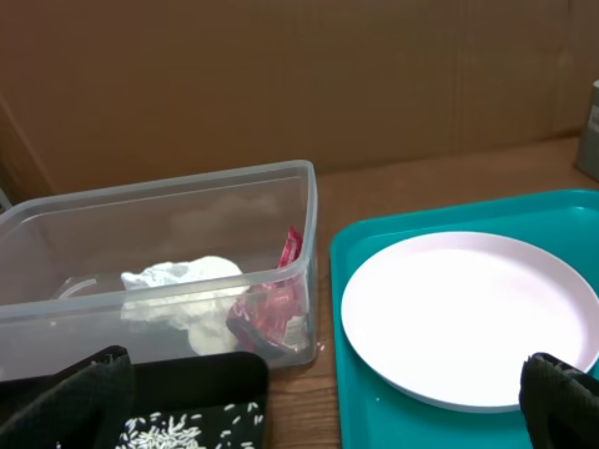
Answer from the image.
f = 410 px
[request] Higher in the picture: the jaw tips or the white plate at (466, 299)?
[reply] the white plate at (466, 299)
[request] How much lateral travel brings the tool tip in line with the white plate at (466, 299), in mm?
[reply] 112 mm right
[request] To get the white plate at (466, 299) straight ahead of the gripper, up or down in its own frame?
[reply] down
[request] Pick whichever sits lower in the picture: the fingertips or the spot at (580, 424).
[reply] the spot at (580, 424)
